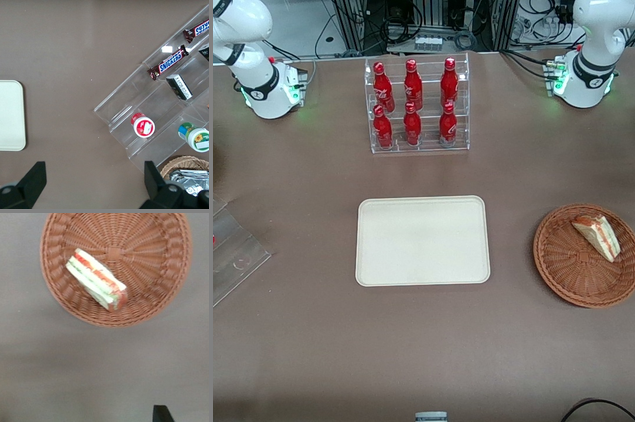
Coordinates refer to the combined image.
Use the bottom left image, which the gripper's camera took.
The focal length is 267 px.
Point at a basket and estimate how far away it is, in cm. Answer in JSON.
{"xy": [142, 221], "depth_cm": 53.7}
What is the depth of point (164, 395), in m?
0.673
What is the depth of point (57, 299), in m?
0.544
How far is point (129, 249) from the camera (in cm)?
55.3
